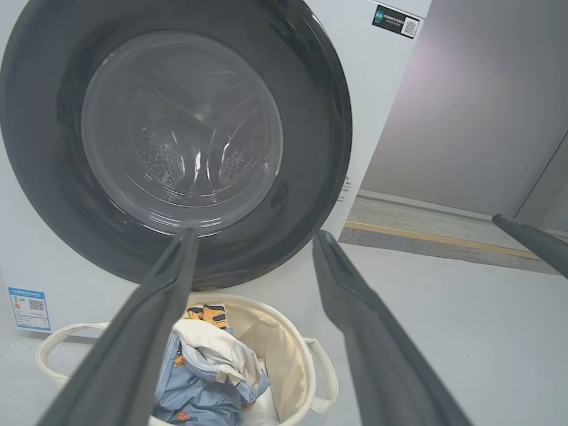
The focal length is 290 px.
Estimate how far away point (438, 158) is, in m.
1.440
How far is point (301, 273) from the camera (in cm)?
58.5
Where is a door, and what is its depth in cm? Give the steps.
Pixel: (35, 148)
Opposite edges: (5, 144), (350, 144)
Size in the image = 350 − 5 = 345 px
Actual size ≈ 47.5 cm
Depth = focal length × actual size / size in the image = 290 × 47.5 / 345 = 39.9 cm
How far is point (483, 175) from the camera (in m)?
1.493
